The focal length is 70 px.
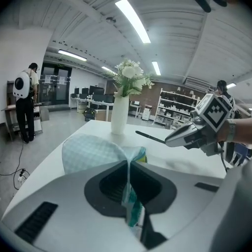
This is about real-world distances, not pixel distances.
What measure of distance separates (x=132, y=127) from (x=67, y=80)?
5.187 m

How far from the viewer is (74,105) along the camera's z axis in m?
4.042

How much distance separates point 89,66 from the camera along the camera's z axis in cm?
329.8

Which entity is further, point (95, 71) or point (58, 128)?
point (95, 71)

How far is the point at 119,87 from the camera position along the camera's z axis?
10.41 inches

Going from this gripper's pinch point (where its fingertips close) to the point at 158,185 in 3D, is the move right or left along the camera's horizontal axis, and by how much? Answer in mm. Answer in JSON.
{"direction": "right", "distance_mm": 20}

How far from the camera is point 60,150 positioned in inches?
7.00

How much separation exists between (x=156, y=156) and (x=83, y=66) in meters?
5.475

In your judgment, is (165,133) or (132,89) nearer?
(132,89)

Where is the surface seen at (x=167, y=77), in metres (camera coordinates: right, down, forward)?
(2.328, -2.798, 3.446)

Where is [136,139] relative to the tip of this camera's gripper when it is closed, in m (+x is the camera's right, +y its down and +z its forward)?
(0.042, 0.011, 0.231)

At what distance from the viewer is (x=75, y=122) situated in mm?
2329

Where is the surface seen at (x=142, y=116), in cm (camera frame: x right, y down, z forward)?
(100.2, -57.3, 456.8)

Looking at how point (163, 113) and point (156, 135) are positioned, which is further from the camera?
point (163, 113)

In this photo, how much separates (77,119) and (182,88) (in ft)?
17.647

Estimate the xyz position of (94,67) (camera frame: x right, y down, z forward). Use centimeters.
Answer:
(-184.6, -342.2, 351.7)

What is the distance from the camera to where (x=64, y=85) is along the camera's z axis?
326.0cm

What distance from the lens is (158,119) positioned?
3.889 meters

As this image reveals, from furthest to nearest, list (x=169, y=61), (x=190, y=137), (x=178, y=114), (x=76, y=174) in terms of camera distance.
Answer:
(x=178, y=114)
(x=169, y=61)
(x=190, y=137)
(x=76, y=174)

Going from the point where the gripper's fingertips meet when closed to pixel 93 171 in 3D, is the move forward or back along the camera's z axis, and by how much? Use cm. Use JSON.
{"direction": "back", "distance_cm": 3.8}

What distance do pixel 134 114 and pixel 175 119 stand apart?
2.473 m

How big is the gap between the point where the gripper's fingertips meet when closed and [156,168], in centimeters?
4.1

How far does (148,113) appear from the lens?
13.505 feet

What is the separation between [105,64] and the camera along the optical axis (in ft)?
10.845

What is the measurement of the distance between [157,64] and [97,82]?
14.106 feet

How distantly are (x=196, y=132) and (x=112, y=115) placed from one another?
1.004 ft

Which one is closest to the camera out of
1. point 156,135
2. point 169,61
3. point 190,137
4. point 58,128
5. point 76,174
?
point 76,174
